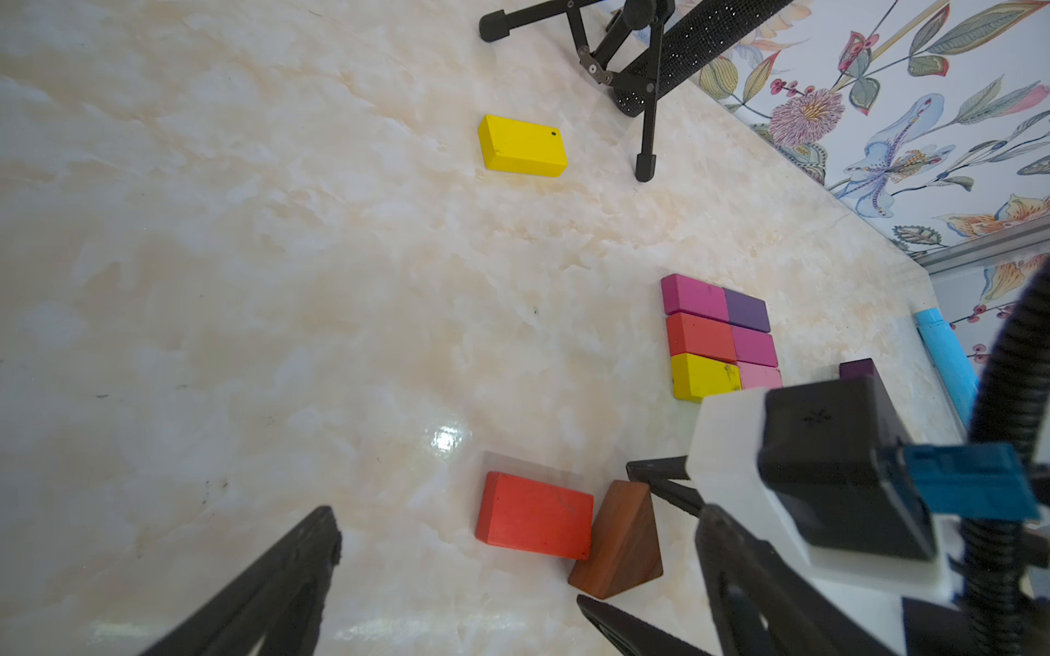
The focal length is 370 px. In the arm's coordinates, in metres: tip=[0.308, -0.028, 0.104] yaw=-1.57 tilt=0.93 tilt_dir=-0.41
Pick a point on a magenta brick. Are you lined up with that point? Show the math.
Magenta brick: at (752, 343)
Going straight down, the gripper lands at: (425, 500)
Gap right in the image ≈ 0.265 m
Gap up in the image ≈ 0.105 m
Image right, in the arm's axes = (cos(yaw), sin(yaw)) = (cos(-1.57), sin(-1.57)) = (0.001, -1.000)
Image up, in the arm's axes = (-sin(yaw), cos(yaw)) = (1.000, 0.001)
Move = gap right · image right + gap up · image up = 0.265 · (0.001, -1.000) + 0.105 · (1.000, 0.001) = (0.105, -0.265) m
Target = tip + move = (0.308, -0.028) + (0.105, -0.265) = (0.413, -0.293) m
Distance to move = √(0.105² + (-0.265)²) = 0.285 m
Lined up (within 0.02 m)? 0.285 ≥ 0.02, so no
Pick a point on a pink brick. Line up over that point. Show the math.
Pink brick: at (690, 297)
Going straight down, the gripper lands at: (425, 500)
Gap right in the image ≈ 0.193 m
Gap up in the image ≈ 0.130 m
Image right, in the arm's axes = (cos(yaw), sin(yaw)) = (cos(-1.57), sin(-1.57)) = (0.001, -1.000)
Image up, in the arm's axes = (-sin(yaw), cos(yaw)) = (1.000, 0.001)
Move = gap right · image right + gap up · image up = 0.193 · (0.001, -1.000) + 0.130 · (1.000, 0.001) = (0.130, -0.193) m
Target = tip + move = (0.308, -0.028) + (0.130, -0.193) = (0.438, -0.221) m
Distance to move = √(0.130² + (-0.193)²) = 0.233 m
Already lined up (within 0.02 m)? 0.233 ≥ 0.02, so no
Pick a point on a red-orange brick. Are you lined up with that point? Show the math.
Red-orange brick: at (534, 515)
Going straight down, the gripper lands at: (425, 500)
Gap right in the image ≈ 0.051 m
Gap up in the image ≈ -0.007 m
Image right, in the arm's axes = (cos(yaw), sin(yaw)) = (cos(-1.57), sin(-1.57)) = (0.001, -1.000)
Image up, in the arm's axes = (-sin(yaw), cos(yaw)) = (1.000, 0.001)
Move = gap right · image right + gap up · image up = 0.051 · (0.001, -1.000) + (-0.007) · (1.000, 0.001) = (-0.007, -0.051) m
Target = tip + move = (0.308, -0.028) + (-0.007, -0.051) = (0.301, -0.079) m
Distance to move = √((-0.007)² + (-0.051)²) = 0.051 m
Lined up (within 0.02 m)? 0.051 ≥ 0.02, so no
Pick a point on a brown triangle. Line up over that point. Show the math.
Brown triangle: at (625, 563)
Going straight down, the gripper lands at: (425, 500)
Gap right in the image ≈ 0.094 m
Gap up in the image ≈ -0.028 m
Image right, in the arm's axes = (cos(yaw), sin(yaw)) = (cos(-1.57), sin(-1.57)) = (0.001, -1.000)
Image up, in the arm's axes = (-sin(yaw), cos(yaw)) = (1.000, 0.001)
Move = gap right · image right + gap up · image up = 0.094 · (0.001, -1.000) + (-0.028) · (1.000, 0.001) = (-0.028, -0.094) m
Target = tip + move = (0.308, -0.028) + (-0.028, -0.094) = (0.280, -0.122) m
Distance to move = √((-0.028)² + (-0.094)²) = 0.098 m
Already lined up (within 0.02 m)? 0.098 ≥ 0.02, so no
